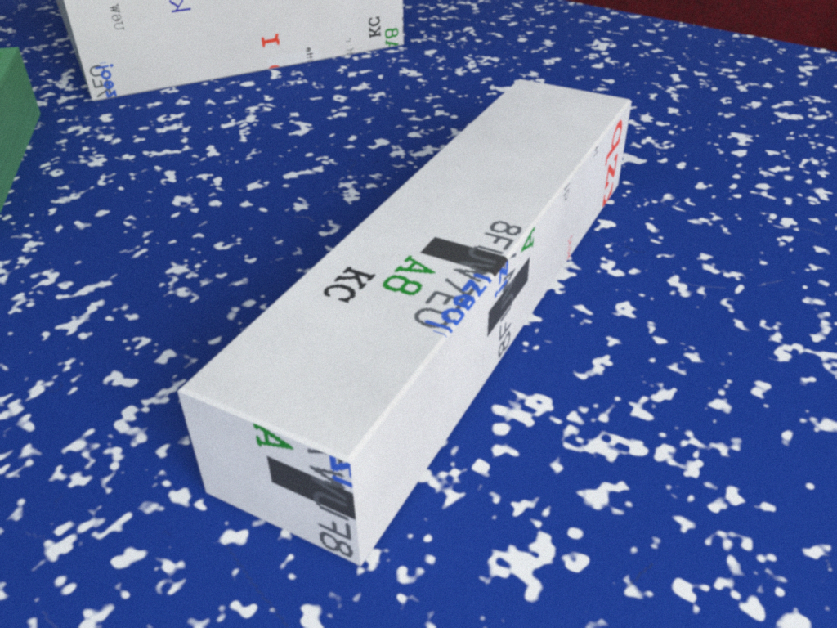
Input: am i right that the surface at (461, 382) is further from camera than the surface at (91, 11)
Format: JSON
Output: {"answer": false}
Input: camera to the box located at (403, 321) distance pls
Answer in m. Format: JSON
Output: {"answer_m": 0.179}
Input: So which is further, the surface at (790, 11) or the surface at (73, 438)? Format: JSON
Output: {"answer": "surface at (790, 11)"}
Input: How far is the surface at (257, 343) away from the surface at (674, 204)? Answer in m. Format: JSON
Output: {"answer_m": 0.175}
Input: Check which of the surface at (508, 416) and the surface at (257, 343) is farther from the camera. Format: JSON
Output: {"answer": "surface at (508, 416)"}
